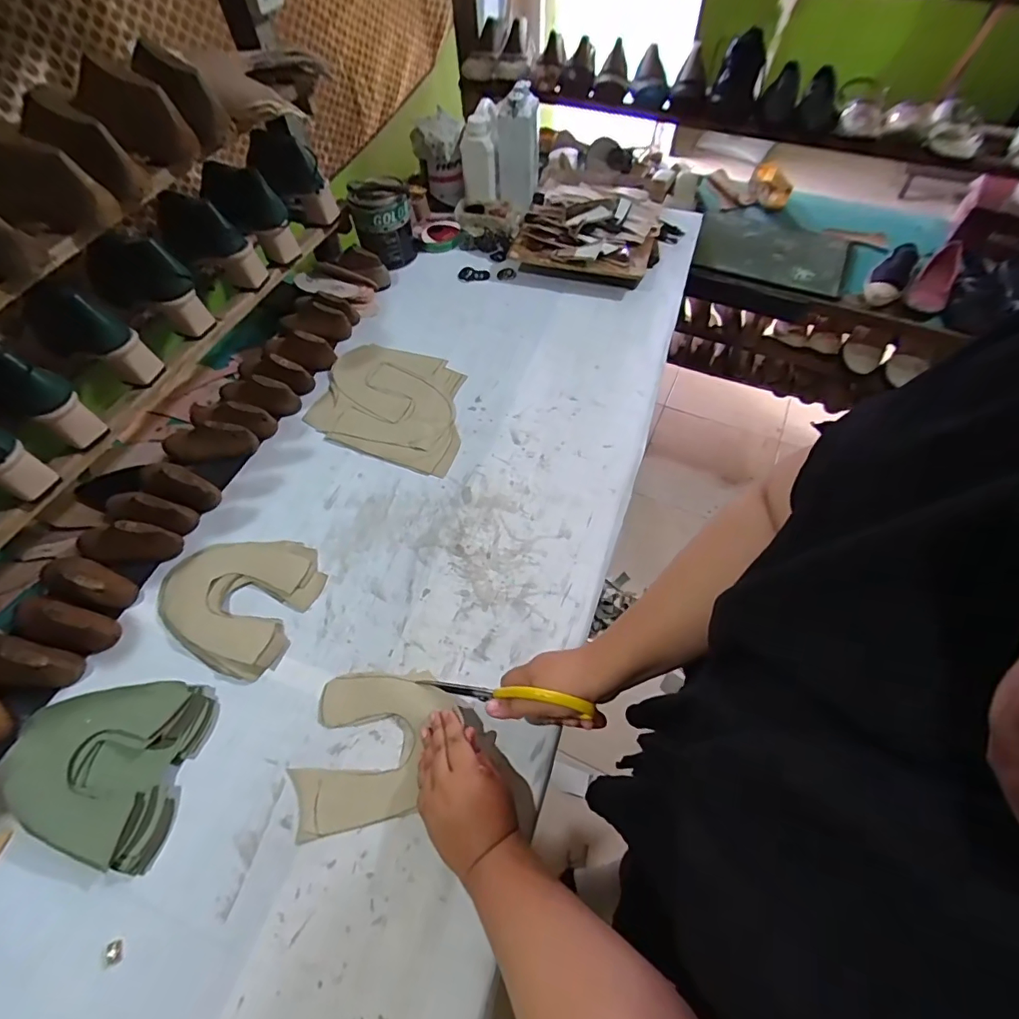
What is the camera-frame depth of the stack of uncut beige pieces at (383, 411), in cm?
81.4
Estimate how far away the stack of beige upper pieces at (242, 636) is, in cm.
63.8
